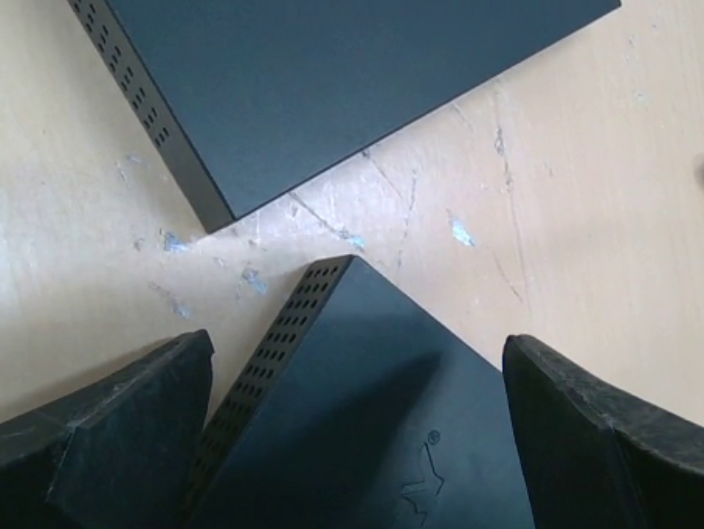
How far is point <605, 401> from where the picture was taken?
9.5 cm

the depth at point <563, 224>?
21.3 cm

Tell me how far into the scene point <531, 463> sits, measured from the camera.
12.3 cm

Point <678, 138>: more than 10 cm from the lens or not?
Yep

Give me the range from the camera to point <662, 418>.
8.9 cm

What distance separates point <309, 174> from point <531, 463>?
7.9 cm

